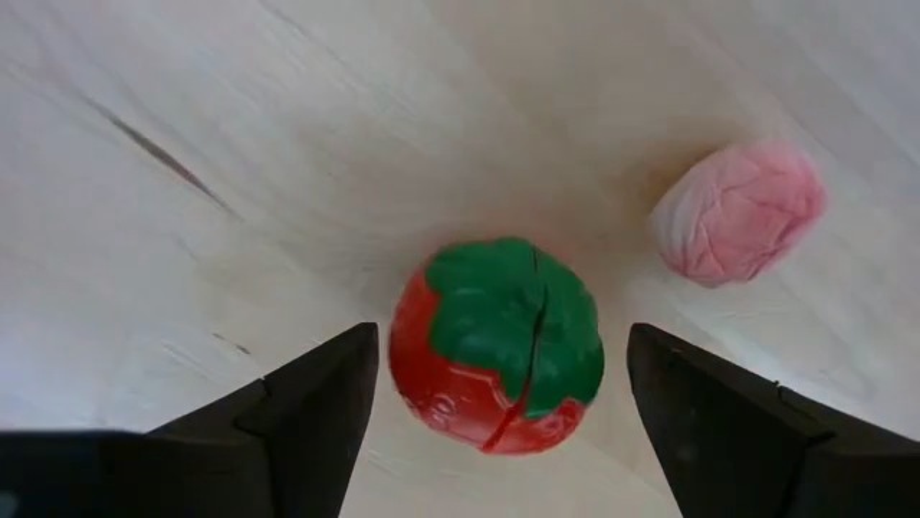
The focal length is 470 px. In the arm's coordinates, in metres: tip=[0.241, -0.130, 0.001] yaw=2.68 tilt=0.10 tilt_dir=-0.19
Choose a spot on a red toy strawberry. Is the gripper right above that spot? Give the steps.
Red toy strawberry: pixel (496, 351)
Going straight down, the gripper lands at: (507, 344)
Offset right in the picture: about -0.002 m
Offset up in the picture: about 0.016 m
Picture right, in the arm's axes = (cos(yaw), sin(yaw)) = (cos(2.68), sin(2.68)) = (-0.895, 0.445)
Picture up, in the arm's axes = (-sin(yaw), cos(yaw)) = (-0.445, -0.895)
Move = offset right * picture right + offset up * picture up = -0.002 * (-0.895, 0.445) + 0.016 * (-0.445, -0.895) = (-0.005, -0.015) m
Goal = tip + move = (0.241, -0.130) + (-0.005, -0.015) = (0.236, -0.145) m
Distance to move = sqrt((-0.005)^2 + (-0.015)^2) = 0.016 m
Lined up (within 0.02 m)? 0.016 < 0.02, so yes
